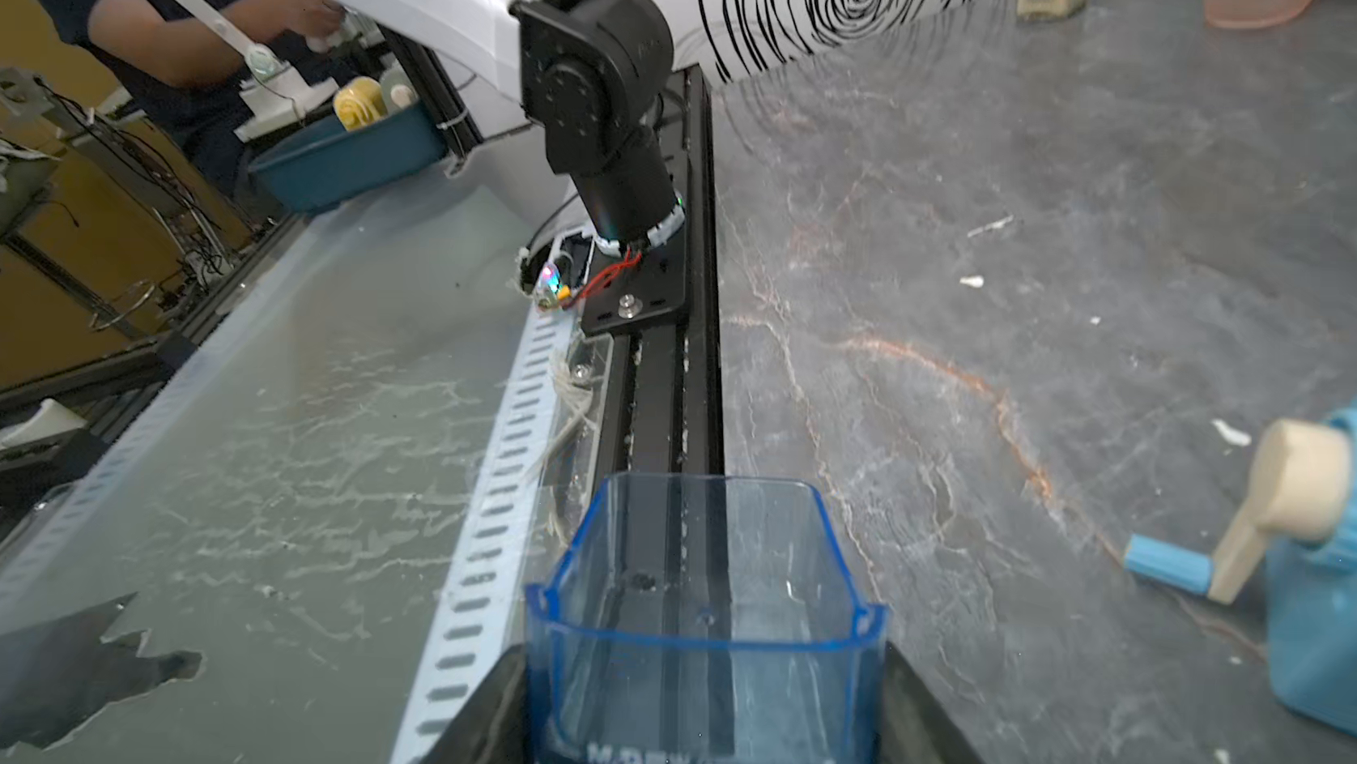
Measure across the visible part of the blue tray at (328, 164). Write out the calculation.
Actual size ≈ 22.1 cm
Edges: (266, 188), (430, 120)
Apparent size = √((430 − 266)² + (188 − 120)²) = 178 px
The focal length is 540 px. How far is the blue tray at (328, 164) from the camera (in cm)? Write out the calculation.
Depth = focal length × actual size ÷ apparent size = 540 × 22.1 ÷ 178 = 67.0 cm
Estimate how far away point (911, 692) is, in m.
0.079
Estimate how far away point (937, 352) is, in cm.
25.7
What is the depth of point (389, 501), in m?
0.299
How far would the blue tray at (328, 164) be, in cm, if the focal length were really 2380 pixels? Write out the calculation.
Depth = focal length × actual size ÷ apparent size = 2380 × 22.1 ÷ 178 = 295.5 cm
